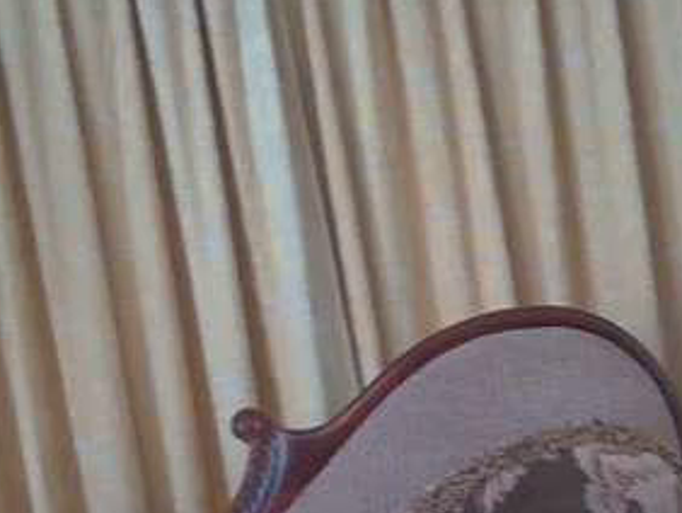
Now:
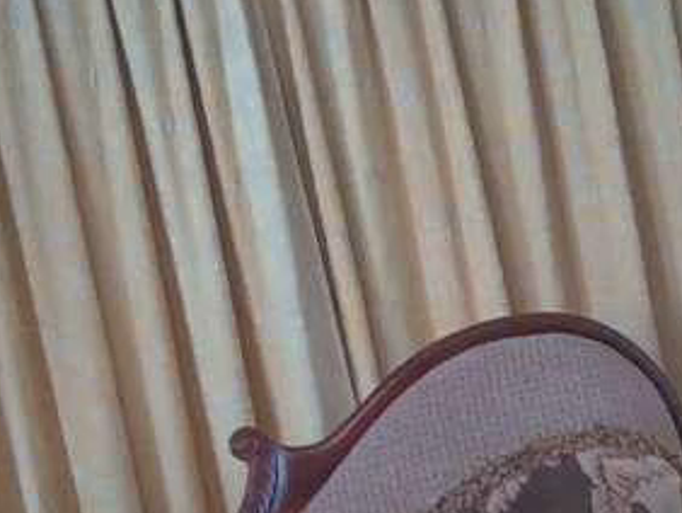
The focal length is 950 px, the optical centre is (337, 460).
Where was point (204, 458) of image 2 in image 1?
[206, 437]
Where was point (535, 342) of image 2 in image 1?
[538, 335]
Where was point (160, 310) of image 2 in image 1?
[168, 288]
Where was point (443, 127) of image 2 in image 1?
[457, 115]
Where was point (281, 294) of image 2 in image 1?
[289, 276]
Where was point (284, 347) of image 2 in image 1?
[289, 329]
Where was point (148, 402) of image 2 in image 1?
[153, 379]
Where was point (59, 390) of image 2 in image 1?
[64, 364]
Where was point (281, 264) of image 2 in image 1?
[290, 247]
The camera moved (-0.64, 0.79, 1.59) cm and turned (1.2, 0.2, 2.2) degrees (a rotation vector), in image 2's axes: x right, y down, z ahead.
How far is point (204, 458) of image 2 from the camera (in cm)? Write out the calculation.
Same point in image 1: (206, 437)
Lens distortion: small
Corrected for the turn = (206, 437) rotated by (-1.2, -0.2, -2.2) degrees = (202, 462)
Parallax in y = 462 - 458 = 4 px, too small to triangulate
Estimated depth ~ 226.3 cm
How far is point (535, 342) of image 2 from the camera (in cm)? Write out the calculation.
Same point in image 1: (538, 335)
Lens distortion: small
Corrected for the turn = (538, 335) rotated by (-1.2, -0.2, -2.2) degrees = (529, 348)
Parallax in x = 529 - 535 = -6 px, too small to triangulate
Estimated depth ~ 173.6 cm
